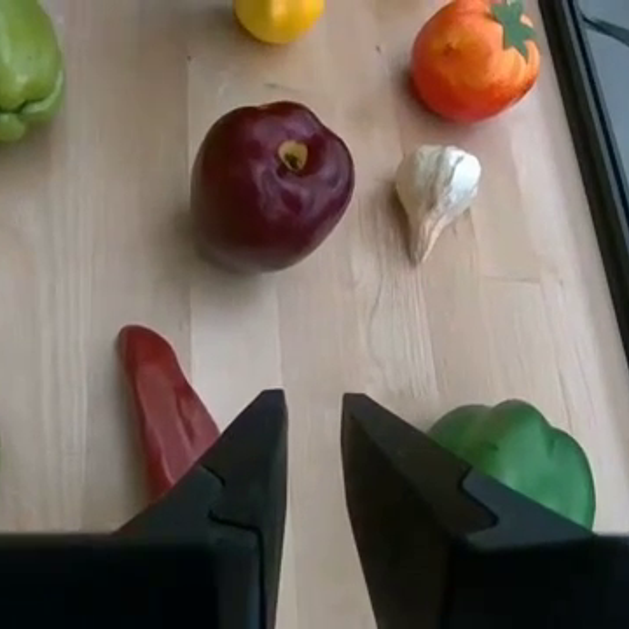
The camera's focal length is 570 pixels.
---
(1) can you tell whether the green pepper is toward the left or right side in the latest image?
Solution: right
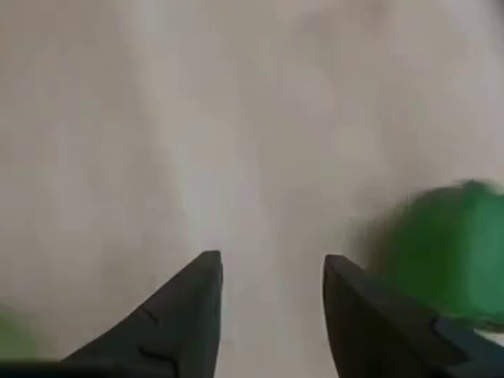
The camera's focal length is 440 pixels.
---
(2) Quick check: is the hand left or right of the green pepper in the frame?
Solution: left
